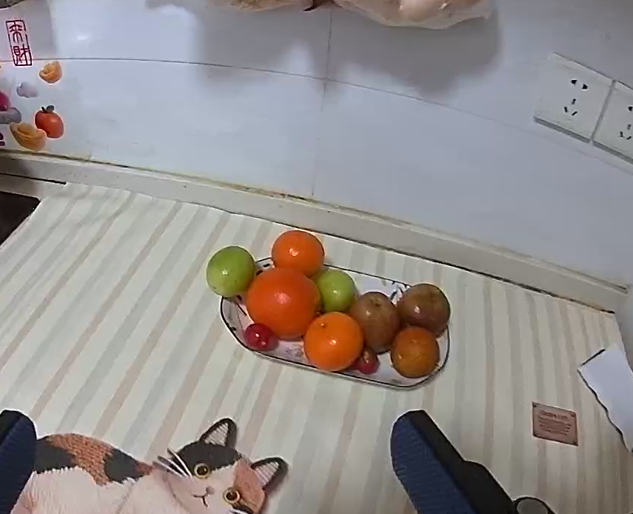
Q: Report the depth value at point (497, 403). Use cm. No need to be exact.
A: 50
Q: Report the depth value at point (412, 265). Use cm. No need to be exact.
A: 66
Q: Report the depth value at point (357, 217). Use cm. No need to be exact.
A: 65
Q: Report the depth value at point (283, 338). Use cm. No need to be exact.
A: 52
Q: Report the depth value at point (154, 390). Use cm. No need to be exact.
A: 45
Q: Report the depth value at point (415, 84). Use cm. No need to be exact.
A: 52
